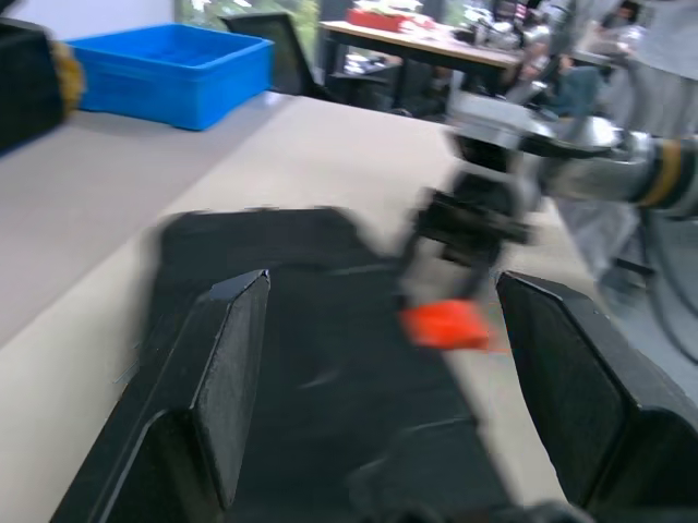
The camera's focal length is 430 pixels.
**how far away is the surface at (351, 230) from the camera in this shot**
~35.7 centimetres

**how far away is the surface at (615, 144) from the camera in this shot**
~32.3 centimetres

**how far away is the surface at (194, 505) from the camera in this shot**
~6.3 centimetres

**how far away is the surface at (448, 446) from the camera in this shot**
~20.2 centimetres

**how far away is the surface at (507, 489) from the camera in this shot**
~19.1 centimetres

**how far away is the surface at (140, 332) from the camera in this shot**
~24.4 centimetres

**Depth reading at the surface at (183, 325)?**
~7.0 centimetres

